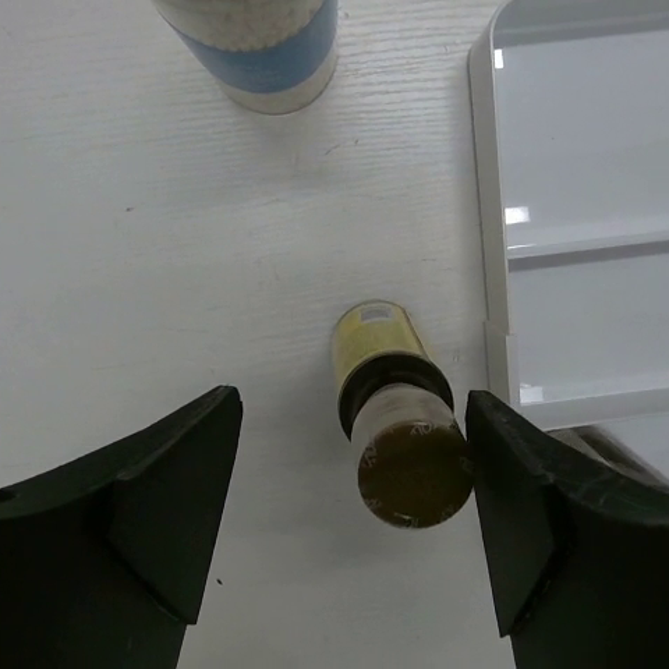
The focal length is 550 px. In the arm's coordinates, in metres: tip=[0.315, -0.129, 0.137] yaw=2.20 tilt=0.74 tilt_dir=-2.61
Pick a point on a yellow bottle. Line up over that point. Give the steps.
Yellow bottle: at (381, 349)
Going straight down, the gripper lands at: (350, 401)
Gap right in the picture ≈ 0.011 m
Gap up in the picture ≈ 0.009 m
Picture right, in the arm's axes = (cos(yaw), sin(yaw)) = (cos(2.20), sin(2.20)) = (-0.589, 0.808)
Picture up, in the arm's axes = (-sin(yaw), cos(yaw)) = (-0.808, -0.589)
Move = gap right * picture right + gap up * picture up = 0.011 * (-0.589, 0.808) + 0.009 * (-0.808, -0.589) = (-0.014, 0.004) m
New position = tip + move = (0.315, -0.129) + (-0.014, 0.004) = (0.301, -0.125) m
Distance to move = sqrt((-0.014)^2 + 0.004^2) = 0.015 m
Lined up already (within 0.02 m)? 0.015 < 0.02, so yes
